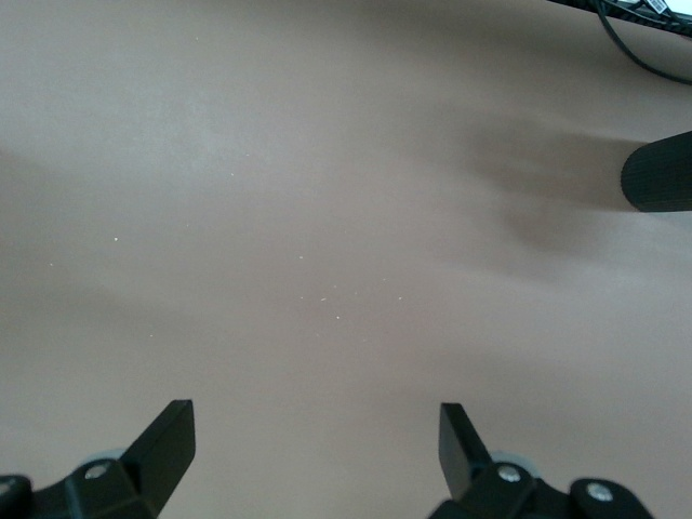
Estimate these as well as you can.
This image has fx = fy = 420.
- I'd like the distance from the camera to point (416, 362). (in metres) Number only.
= 0.606
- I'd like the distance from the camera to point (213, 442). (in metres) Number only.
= 0.620
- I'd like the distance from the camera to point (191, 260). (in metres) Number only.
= 0.597
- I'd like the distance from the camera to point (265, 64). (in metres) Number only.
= 0.573
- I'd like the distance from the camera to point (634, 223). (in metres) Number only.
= 0.584
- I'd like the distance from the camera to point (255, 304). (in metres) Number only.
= 0.601
